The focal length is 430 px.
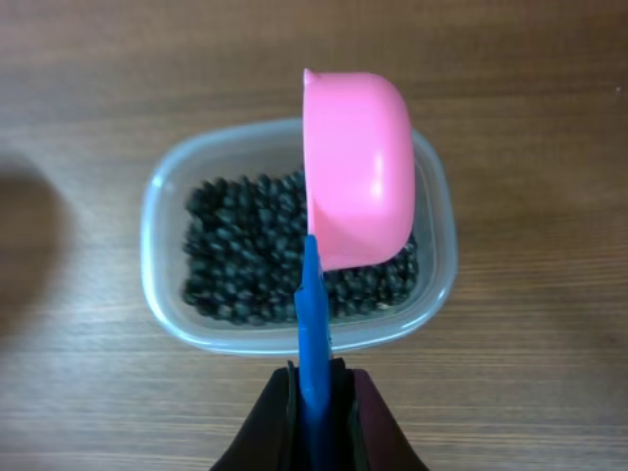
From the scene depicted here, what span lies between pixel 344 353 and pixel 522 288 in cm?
12.2

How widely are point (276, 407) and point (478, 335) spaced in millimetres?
226

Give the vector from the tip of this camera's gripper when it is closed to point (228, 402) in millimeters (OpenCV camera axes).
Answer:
(-57, 73, 180)

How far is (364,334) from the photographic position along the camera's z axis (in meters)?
0.208

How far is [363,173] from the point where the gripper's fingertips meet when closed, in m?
0.063

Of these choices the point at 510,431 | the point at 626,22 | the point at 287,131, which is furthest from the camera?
the point at 626,22

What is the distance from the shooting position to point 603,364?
25.6cm

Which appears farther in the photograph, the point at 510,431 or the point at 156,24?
the point at 156,24

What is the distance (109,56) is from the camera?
334 mm

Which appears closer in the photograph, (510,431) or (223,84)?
(510,431)

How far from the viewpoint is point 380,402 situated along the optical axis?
2.98 inches

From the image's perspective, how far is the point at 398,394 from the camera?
26.5cm

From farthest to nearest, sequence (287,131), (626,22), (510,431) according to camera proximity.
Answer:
(626,22) > (510,431) > (287,131)

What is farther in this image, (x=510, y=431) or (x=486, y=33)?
(x=486, y=33)

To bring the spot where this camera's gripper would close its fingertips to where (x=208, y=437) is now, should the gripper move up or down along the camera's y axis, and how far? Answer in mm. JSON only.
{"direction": "down", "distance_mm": 95}

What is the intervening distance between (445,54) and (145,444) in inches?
13.29

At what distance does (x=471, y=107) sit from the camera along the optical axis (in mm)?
295

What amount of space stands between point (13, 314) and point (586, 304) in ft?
1.269

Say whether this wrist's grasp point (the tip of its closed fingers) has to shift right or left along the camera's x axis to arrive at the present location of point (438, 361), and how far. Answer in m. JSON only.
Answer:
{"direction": "right", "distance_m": 0.077}

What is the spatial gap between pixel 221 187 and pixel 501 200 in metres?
0.183

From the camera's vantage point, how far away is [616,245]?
0.268 metres

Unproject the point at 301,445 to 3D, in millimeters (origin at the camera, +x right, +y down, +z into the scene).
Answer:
(-2, 37, 74)

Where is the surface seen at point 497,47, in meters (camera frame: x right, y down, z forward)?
(0.133, -0.136, 0.302)

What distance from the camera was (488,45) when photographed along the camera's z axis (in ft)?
0.993

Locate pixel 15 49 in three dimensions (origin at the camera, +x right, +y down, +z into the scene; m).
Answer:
(-0.241, -0.150, 0.344)

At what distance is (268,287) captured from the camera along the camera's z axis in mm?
247

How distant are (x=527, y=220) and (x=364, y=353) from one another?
139mm
